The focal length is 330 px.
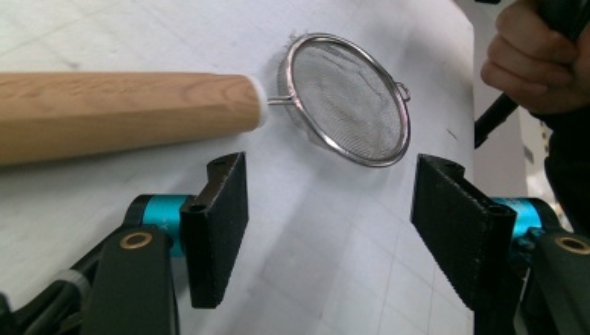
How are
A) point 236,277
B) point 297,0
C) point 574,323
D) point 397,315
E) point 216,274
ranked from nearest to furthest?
1. point 574,323
2. point 216,274
3. point 236,277
4. point 397,315
5. point 297,0

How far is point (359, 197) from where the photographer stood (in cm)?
13.7

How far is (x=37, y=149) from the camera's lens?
0.240 ft

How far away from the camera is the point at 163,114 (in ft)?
0.280

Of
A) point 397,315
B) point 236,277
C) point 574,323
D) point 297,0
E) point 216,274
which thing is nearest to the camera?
point 574,323

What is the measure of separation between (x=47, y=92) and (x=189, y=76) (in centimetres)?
3.3

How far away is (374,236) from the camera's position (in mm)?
131

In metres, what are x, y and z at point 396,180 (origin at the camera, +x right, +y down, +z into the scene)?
(0.048, 0.006, 0.156)

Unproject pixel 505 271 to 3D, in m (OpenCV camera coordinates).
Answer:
(0.045, 0.022, 0.069)

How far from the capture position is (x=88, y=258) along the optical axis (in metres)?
0.074

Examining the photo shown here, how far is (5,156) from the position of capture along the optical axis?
7.0 cm

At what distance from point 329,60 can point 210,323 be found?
0.443 feet

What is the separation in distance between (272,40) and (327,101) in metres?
0.038

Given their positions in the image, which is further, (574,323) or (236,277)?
(236,277)

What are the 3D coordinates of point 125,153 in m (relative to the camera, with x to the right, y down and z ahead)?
(-0.048, -0.004, 0.093)

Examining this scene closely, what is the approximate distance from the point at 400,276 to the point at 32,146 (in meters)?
0.124

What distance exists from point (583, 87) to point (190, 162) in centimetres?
26.1

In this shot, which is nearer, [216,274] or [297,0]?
[216,274]

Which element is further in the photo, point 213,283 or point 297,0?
point 297,0

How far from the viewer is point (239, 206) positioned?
85 millimetres

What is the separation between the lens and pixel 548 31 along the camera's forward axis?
0.203 metres

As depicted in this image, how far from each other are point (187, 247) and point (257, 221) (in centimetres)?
4.3

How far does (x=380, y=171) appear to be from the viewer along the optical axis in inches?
6.03
